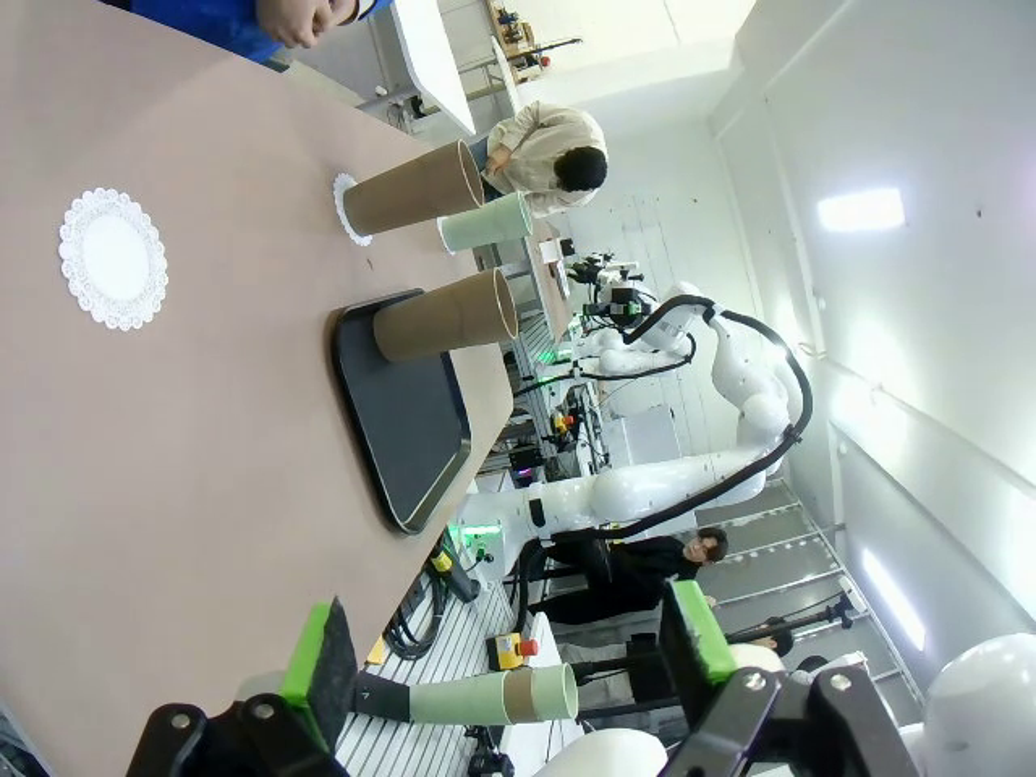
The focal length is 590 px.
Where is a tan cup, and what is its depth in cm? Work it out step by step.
Position in the image: (462, 314)
Edge pixels: (438, 288), (450, 349)
Span in the image = sqrt((450 - 438)^2 + (349 - 288)^2) = 62 px
Physical span ≈ 7.0 cm
Depth = focal length * physical span / span in the image = 590 * 7.0 / 62 = 66.6 cm
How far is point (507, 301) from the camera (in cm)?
69.8
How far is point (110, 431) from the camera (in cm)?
28.8
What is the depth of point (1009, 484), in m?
2.015
